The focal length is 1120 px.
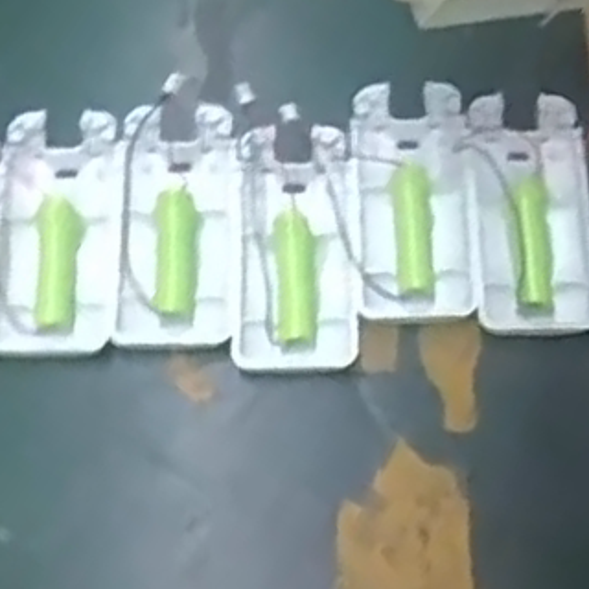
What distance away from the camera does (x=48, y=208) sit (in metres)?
0.430

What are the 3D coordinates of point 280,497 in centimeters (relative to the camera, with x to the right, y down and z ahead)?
(-0.5, 7.3, 41.4)

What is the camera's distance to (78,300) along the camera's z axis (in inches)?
16.70

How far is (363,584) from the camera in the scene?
40.3 cm

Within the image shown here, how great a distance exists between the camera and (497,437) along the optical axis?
417 mm

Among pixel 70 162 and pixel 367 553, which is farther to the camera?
pixel 70 162

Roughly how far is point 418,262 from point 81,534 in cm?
15.7

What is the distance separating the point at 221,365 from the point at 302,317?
35mm

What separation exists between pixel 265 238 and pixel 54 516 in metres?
0.127

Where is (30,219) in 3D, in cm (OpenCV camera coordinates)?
(-10.1, -2.9, 43.4)

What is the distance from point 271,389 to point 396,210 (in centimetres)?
8.4

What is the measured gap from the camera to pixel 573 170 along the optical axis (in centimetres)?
43.7

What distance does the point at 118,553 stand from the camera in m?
0.409

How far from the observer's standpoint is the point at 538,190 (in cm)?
43.3

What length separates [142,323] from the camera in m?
0.420

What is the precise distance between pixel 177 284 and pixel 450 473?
12.2cm

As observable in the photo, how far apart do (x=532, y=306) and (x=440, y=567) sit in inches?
3.92

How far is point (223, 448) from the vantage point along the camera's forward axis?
418 millimetres

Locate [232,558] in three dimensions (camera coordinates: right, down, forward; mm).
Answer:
(-22, 93, 409)
